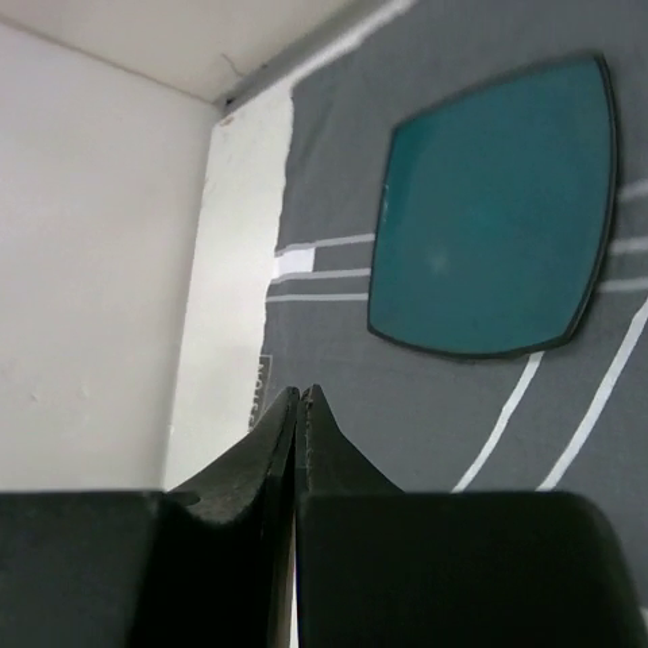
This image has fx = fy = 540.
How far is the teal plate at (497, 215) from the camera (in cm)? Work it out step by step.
Actual size ≈ 18.7 cm
Edges: (476, 357), (514, 73)
Size in pixels = √((514 − 476)² + (357 − 73)²) = 287 px
Distance = focal length × actual size ÷ size in pixels = 540 × 18.7 ÷ 287 = 35.2 cm
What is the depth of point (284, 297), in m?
0.538
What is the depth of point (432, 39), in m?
0.415
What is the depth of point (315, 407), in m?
0.124
